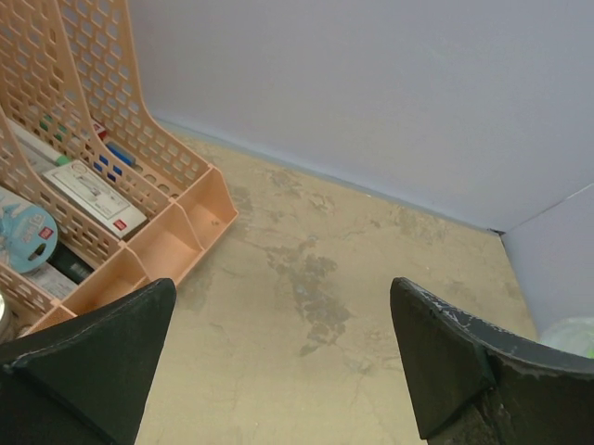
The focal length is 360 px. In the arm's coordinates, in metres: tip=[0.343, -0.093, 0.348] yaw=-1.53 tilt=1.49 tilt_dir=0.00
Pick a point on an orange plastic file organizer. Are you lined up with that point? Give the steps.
Orange plastic file organizer: at (67, 50)
Spot straight below the gripper: (156, 415)
Offset right in the image ≈ -0.174 m
Offset up in the image ≈ 0.268 m
Image right, in the arm's axes = (cos(yaw), sin(yaw)) = (cos(-1.53), sin(-1.53)) = (0.041, -0.999)
Image up, in the arm's axes = (-sin(yaw), cos(yaw)) = (0.999, 0.041)
Move = offset right × image right + offset up × image up = -0.174 × (0.041, -0.999) + 0.268 × (0.999, 0.041) = (0.261, 0.185) m
Goal = tip + move = (0.343, -0.093) + (0.261, 0.185) = (0.604, 0.092) m
Distance to move = √(0.261² + 0.185²) = 0.320 m
Lined up (within 0.02 m)? 0.320 ≥ 0.02, so no
